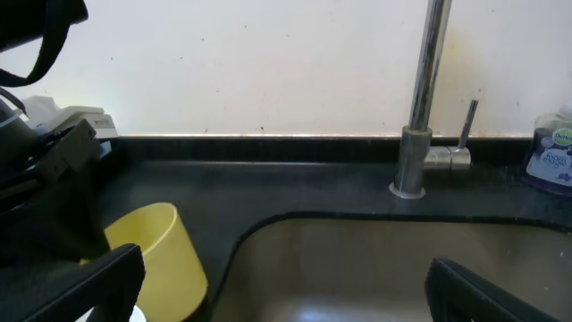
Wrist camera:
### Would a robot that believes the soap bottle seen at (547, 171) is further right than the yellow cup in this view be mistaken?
no

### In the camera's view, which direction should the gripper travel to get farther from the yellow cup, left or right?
right

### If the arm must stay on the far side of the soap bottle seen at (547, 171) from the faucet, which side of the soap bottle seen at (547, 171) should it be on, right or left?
right

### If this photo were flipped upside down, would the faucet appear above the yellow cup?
no

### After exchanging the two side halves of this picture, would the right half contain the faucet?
no

